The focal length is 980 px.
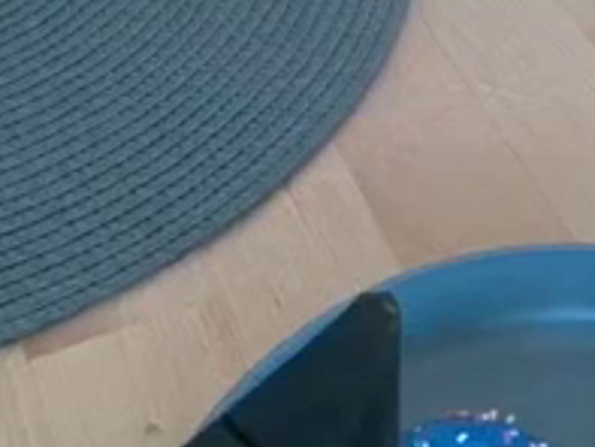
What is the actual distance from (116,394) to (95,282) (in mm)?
32

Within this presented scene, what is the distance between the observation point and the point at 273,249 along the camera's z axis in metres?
0.262

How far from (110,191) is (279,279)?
2.16 inches

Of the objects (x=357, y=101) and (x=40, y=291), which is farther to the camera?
(x=357, y=101)

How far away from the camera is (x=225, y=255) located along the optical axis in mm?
262

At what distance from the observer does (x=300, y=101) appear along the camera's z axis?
0.295 meters

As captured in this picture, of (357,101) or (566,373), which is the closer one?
(566,373)

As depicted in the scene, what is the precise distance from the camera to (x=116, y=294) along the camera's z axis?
256 millimetres

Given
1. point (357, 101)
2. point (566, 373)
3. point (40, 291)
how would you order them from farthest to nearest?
point (357, 101), point (40, 291), point (566, 373)

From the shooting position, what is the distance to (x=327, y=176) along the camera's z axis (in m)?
0.277

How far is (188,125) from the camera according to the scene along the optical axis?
29.0 centimetres

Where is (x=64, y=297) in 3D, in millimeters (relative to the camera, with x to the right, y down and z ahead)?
(-57, 18, 256)

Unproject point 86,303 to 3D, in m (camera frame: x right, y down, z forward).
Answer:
(-0.051, 0.019, 0.254)

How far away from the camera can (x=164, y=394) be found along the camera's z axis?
23.9 centimetres

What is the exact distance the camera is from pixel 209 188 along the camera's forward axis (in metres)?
0.275

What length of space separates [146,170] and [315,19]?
0.257 feet

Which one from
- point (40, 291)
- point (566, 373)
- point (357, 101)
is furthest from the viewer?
point (357, 101)

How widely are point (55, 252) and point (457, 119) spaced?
0.118 meters

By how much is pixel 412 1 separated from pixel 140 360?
0.151 metres

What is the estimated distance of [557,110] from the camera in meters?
0.289

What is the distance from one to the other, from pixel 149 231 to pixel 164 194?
13mm

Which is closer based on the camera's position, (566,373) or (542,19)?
(566,373)

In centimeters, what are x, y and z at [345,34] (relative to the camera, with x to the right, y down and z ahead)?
(1.6, -6.0, 31.2)
